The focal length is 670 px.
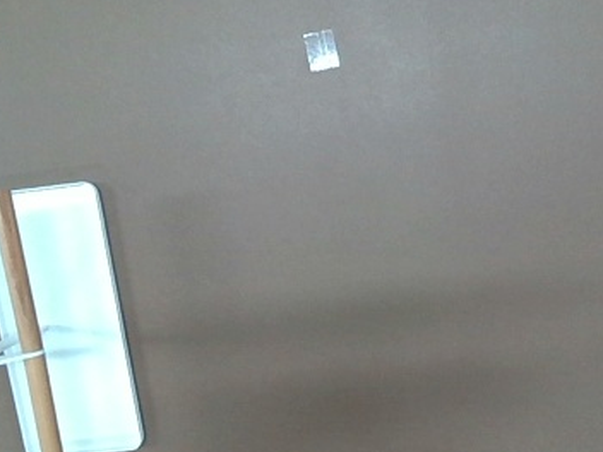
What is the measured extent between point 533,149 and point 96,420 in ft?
1.453

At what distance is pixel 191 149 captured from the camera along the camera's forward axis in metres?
0.566

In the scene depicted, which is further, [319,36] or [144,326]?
[144,326]

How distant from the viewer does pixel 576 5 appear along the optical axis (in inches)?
20.57

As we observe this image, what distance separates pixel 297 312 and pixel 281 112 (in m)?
0.169

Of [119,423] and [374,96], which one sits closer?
[374,96]

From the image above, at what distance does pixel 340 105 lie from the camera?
1.804ft

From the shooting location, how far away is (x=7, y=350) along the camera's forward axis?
0.536 metres

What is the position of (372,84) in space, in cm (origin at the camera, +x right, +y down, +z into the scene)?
(5.9, -11.5, 54.5)

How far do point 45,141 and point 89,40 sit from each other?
91 millimetres

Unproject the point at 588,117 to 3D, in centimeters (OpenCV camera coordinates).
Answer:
(23.5, -8.9, 53.0)

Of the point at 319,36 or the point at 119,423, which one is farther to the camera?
the point at 119,423

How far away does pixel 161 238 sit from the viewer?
1.890ft

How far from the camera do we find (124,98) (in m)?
0.568

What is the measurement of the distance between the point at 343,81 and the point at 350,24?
0.045 m

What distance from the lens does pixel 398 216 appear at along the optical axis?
1.817 feet

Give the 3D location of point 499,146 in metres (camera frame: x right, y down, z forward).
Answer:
(0.164, -0.066, 0.539)

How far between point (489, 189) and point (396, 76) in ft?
0.394

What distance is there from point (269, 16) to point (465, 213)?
226mm

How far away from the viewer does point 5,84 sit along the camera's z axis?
57.7 cm

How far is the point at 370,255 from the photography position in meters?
0.559
